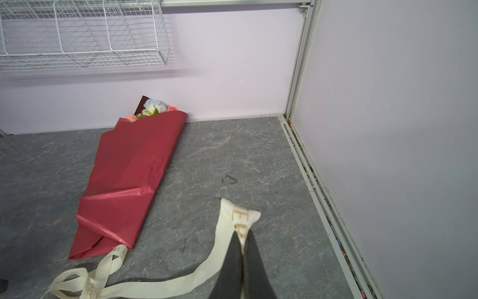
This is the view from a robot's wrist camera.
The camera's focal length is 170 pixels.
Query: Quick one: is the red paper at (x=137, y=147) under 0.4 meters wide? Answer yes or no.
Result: yes
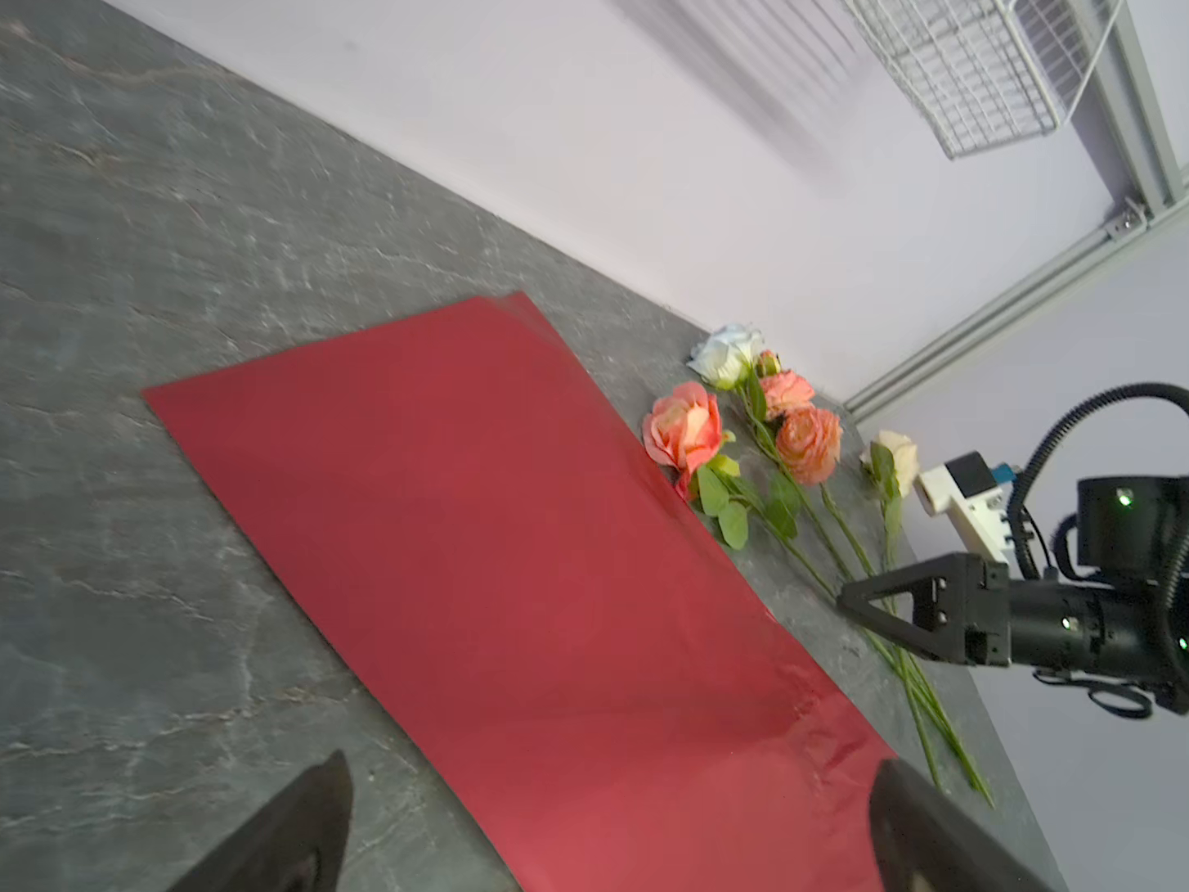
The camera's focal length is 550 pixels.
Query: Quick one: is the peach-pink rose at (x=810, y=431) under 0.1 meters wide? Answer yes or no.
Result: yes
